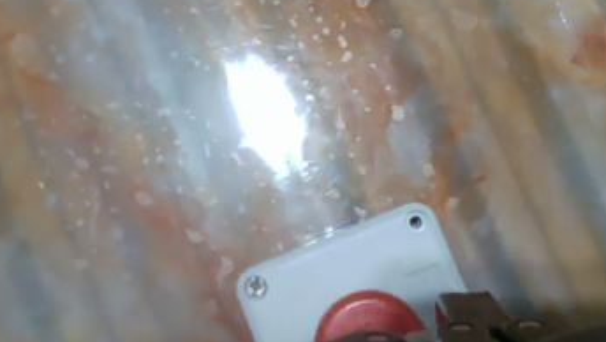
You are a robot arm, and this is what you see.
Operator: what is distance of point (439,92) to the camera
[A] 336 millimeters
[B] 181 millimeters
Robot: [A] 336 millimeters
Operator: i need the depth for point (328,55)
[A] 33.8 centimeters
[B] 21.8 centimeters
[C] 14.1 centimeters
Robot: [A] 33.8 centimeters
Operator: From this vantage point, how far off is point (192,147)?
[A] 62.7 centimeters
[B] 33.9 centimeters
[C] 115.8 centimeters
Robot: [B] 33.9 centimeters
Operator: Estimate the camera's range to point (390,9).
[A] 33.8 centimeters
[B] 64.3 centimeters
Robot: [A] 33.8 centimeters
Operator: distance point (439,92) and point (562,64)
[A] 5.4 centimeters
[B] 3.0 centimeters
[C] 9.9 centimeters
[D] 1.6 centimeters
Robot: [A] 5.4 centimeters
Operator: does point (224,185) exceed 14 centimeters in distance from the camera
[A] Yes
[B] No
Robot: [A] Yes
